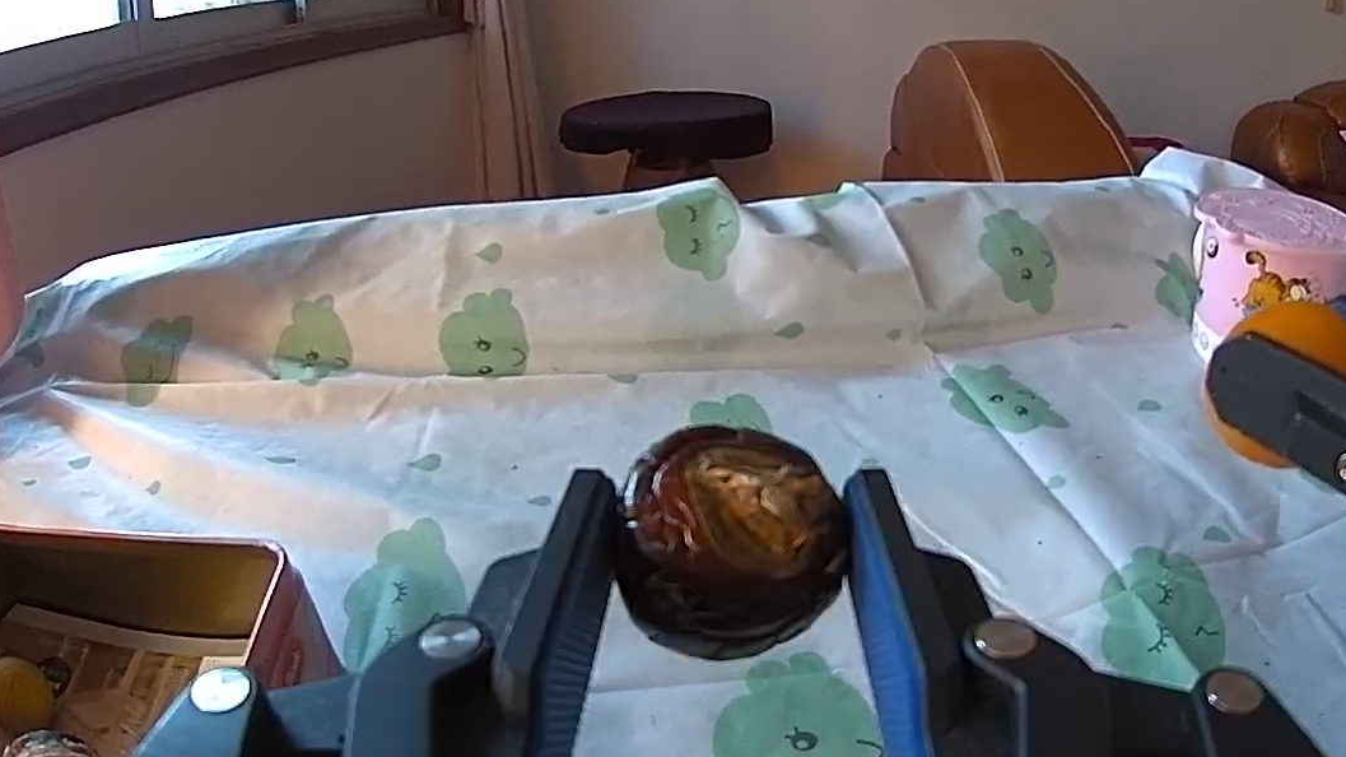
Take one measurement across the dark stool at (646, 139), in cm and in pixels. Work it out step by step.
True size ~ 54.6 cm
Endpoints: (572, 151), (772, 119)
Size in pixels = sqrt((772 - 572)**2 + (151 - 119)**2) = 203 px
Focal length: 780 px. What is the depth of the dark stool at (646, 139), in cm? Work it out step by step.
Distance = focal length * true size / size in pixels = 780 * 54.6 / 203 = 209.8 cm
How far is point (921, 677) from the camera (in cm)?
7.3
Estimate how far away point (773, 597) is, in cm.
10.2
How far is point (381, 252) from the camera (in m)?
0.382
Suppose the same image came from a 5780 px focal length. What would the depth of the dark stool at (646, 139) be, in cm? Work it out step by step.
Distance = focal length * true size / size in pixels = 5780 * 54.6 / 203 = 1554.6 cm
